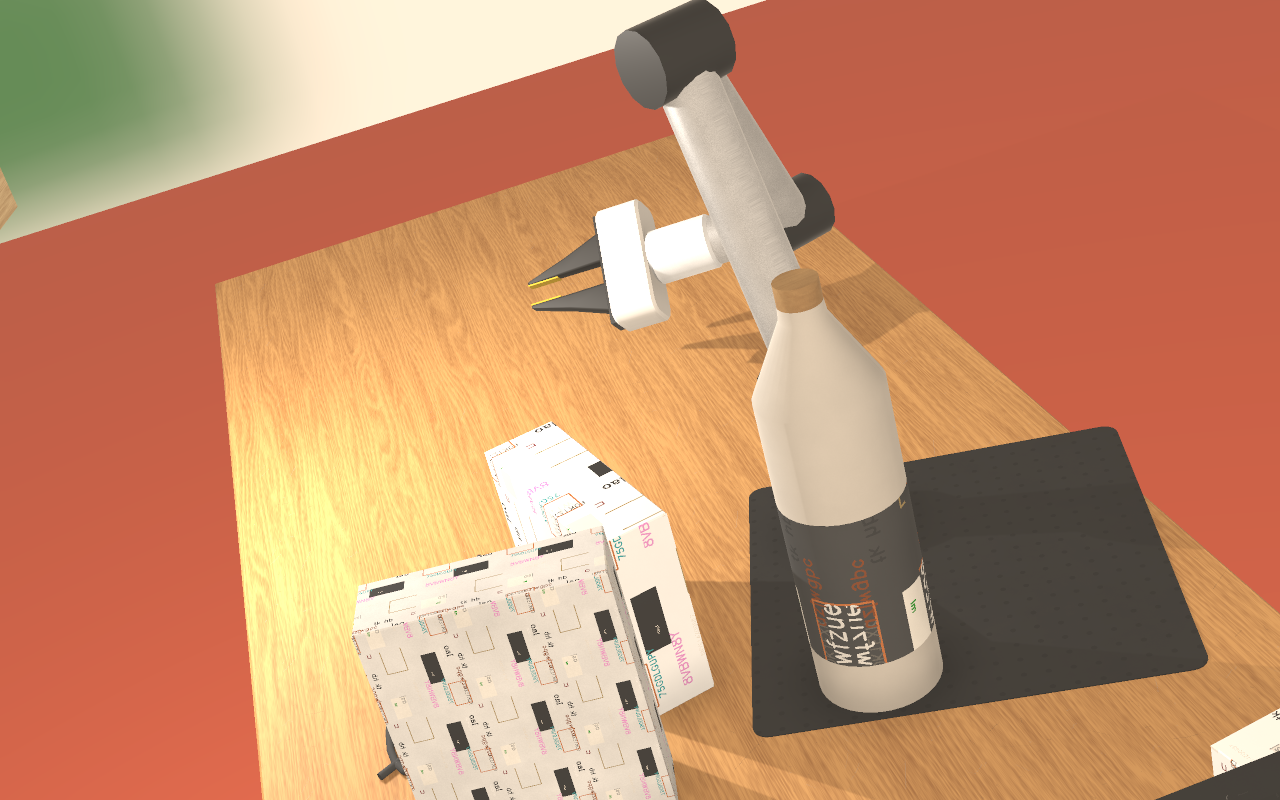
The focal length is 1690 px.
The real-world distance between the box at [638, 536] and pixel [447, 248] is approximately 1.05 m.
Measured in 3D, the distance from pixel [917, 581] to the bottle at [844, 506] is 0.09 m.
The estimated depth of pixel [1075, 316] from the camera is 3.27 m.
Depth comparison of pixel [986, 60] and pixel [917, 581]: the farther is pixel [986, 60].
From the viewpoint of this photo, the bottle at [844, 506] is 1.08 m away.
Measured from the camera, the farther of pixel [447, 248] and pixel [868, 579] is pixel [447, 248].
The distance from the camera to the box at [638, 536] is 1.15 m.
